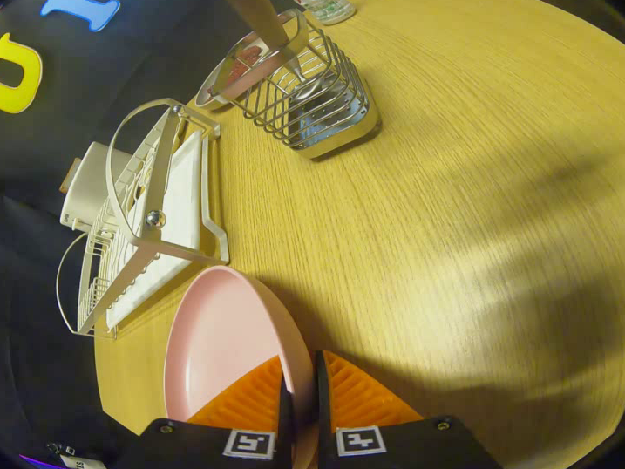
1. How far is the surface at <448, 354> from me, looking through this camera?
10.6cm or so.
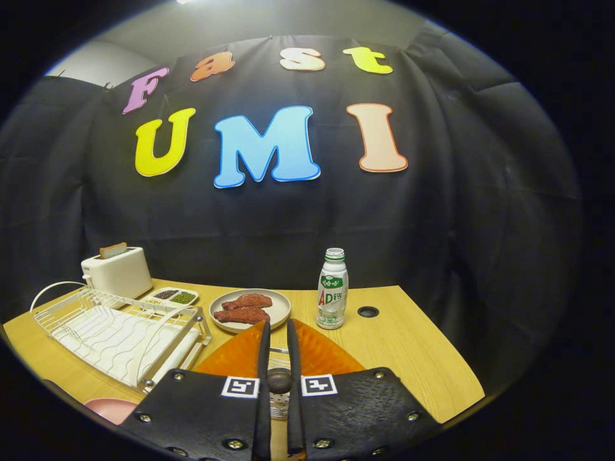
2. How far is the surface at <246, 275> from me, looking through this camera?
64.0cm or so.
